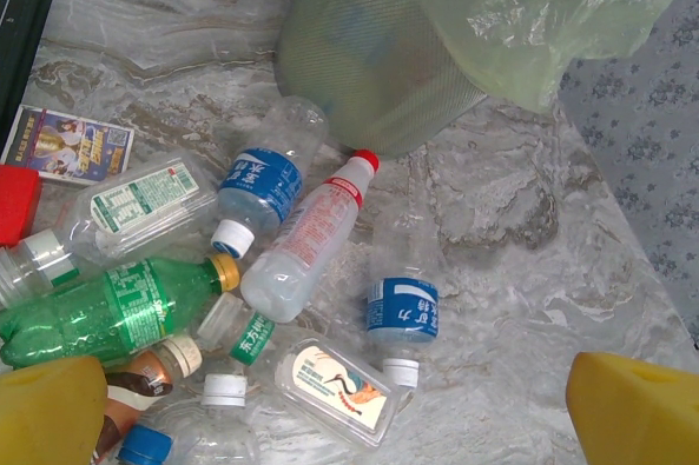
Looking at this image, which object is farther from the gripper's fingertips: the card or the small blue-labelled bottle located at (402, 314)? the card
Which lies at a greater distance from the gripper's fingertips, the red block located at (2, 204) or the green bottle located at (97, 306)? the red block
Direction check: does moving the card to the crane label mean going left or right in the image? right
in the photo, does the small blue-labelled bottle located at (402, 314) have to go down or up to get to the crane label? down
